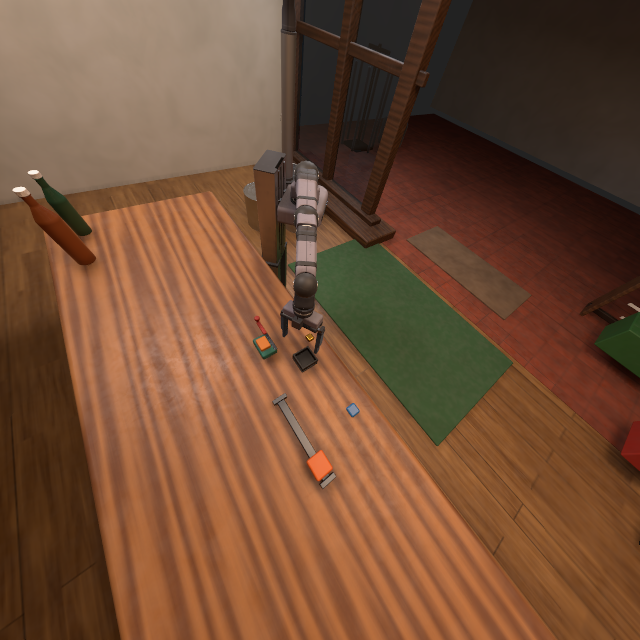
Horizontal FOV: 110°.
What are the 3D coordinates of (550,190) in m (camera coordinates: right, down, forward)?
(4.456, -2.503, 4.344)

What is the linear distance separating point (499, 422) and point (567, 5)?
7.821 meters

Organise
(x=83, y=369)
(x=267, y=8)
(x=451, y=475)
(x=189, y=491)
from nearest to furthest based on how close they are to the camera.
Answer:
1. (x=189, y=491)
2. (x=83, y=369)
3. (x=451, y=475)
4. (x=267, y=8)

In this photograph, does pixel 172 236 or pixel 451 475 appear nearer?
pixel 172 236

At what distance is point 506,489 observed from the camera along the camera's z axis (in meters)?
1.490

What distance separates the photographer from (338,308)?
2.084 metres

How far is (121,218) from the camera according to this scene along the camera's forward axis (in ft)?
3.729

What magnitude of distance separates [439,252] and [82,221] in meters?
3.106

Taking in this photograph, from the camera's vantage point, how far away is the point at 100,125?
226.0cm

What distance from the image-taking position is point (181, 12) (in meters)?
2.053

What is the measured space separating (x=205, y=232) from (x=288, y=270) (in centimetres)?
116.8

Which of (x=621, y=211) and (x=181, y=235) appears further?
(x=621, y=211)

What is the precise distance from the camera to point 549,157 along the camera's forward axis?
5.170 metres

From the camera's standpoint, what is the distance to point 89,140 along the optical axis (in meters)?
2.289

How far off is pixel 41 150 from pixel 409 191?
434.7cm

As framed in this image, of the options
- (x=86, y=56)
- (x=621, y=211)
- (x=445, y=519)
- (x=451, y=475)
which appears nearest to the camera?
(x=445, y=519)

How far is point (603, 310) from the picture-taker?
8.126 feet

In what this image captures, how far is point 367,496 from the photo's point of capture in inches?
25.71

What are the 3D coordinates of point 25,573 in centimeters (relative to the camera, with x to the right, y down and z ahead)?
(-136.6, 117.6, 104.3)

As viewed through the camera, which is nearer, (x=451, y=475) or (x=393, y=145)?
(x=451, y=475)

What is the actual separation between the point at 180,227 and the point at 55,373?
1390 mm

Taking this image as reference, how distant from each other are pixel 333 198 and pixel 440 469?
3020 mm

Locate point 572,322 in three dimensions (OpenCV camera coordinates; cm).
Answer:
(273.2, 2.7, 243.1)
